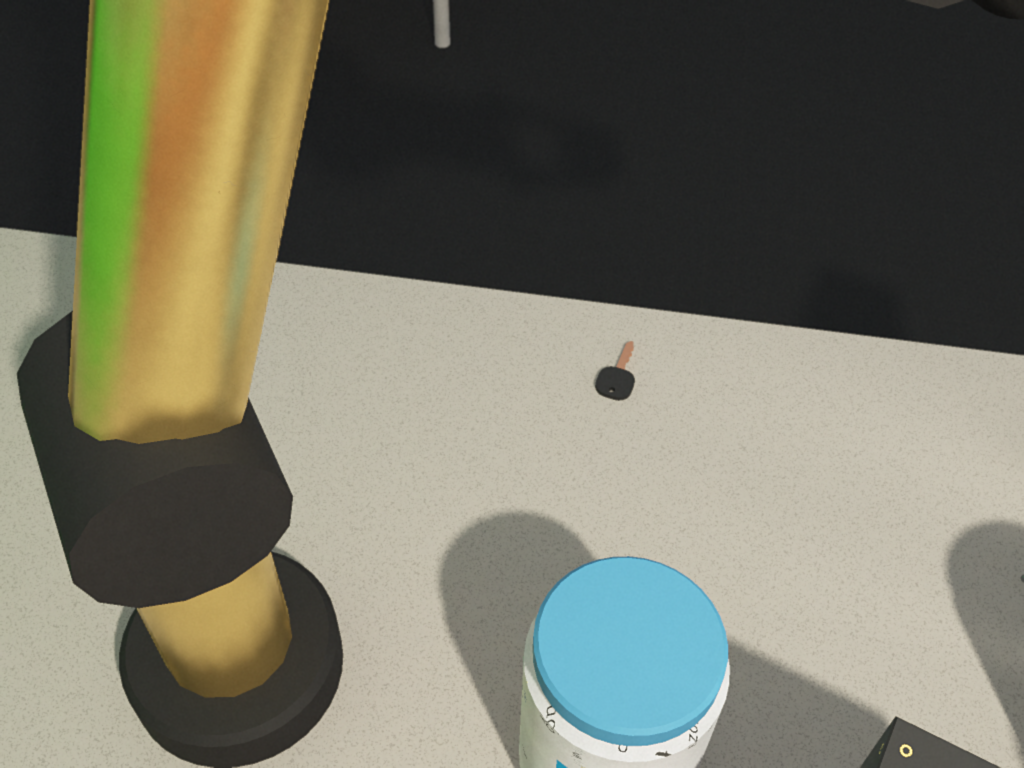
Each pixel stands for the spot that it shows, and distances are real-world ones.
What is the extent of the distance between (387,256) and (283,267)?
3.373 ft

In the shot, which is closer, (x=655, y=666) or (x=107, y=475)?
(x=107, y=475)

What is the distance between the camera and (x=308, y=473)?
0.665m

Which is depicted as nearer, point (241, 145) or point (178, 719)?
point (241, 145)

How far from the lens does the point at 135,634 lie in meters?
0.562

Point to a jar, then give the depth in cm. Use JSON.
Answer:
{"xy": [622, 670], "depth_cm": 45.2}

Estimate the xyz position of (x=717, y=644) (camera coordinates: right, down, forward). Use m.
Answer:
(0.083, 0.105, 0.459)

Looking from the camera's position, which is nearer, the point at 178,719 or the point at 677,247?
the point at 178,719

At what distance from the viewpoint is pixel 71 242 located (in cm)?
78.2

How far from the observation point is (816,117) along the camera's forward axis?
202.2 centimetres

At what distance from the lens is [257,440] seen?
1.366 feet

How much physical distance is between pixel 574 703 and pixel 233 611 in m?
0.153

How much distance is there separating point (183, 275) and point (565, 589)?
0.214 meters

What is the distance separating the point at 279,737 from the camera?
545 millimetres

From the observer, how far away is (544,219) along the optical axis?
72.75 inches

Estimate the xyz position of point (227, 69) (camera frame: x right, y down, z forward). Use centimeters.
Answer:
(-7.4, -8.2, 29.8)

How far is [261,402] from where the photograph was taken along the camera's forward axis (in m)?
0.698

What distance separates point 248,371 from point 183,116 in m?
0.114
